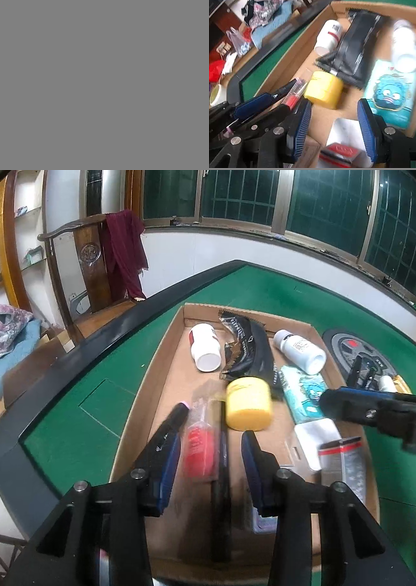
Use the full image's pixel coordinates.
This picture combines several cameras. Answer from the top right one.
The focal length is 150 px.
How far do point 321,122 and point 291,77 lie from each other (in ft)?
0.356

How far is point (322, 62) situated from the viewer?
0.610 feet

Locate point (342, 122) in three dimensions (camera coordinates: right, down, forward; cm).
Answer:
(2.8, 3.7, 13.6)

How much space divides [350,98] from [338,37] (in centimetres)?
10.1

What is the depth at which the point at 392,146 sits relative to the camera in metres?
0.063

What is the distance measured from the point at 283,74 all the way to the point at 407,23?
20.2cm

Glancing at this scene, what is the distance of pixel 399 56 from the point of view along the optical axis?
0.127 meters

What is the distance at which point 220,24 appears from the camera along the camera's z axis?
140.0 cm

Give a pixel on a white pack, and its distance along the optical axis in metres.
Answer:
(345,131), 0.130 metres

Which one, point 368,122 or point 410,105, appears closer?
point 368,122

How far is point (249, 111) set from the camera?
0.176 m

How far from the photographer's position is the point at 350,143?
0.400ft

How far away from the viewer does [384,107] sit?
127 mm

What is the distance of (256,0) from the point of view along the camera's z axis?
1160 mm

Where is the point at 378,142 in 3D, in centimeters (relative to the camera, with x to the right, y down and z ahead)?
(3.5, 3.3, 7.0)

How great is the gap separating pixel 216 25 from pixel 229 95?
159.1 cm

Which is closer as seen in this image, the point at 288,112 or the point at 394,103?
the point at 394,103

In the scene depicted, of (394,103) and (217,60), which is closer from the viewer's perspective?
(394,103)
